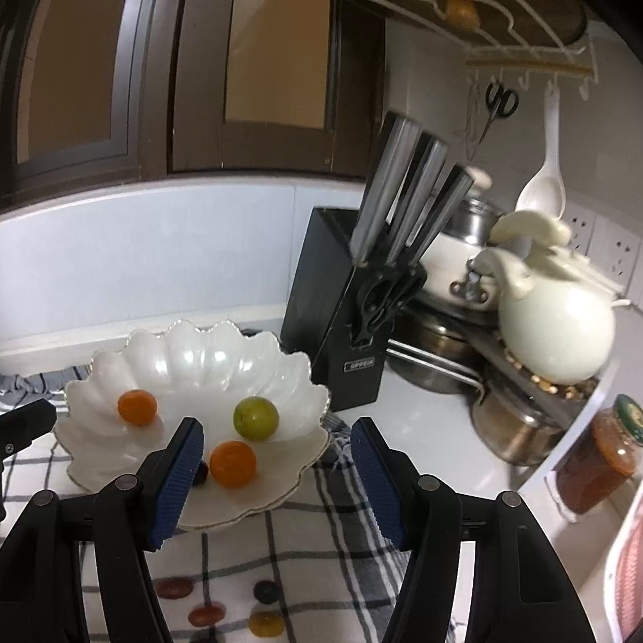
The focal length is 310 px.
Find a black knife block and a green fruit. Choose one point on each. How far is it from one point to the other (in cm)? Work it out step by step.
Black knife block: pixel (320, 320), depth ≈ 32.9 cm
Green fruit: pixel (254, 416), depth ≈ 30.2 cm
Difference in the image plane ≈ 12.1 cm
Depth difference = 32.9 − 30.2 = 2.7 cm
Total distance = √(difference in the image plane² + depth difference²) = √(12.1² + 2.7²) = 12.4 cm
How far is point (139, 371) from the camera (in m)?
0.368
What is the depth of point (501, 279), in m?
0.204
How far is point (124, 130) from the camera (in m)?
0.375
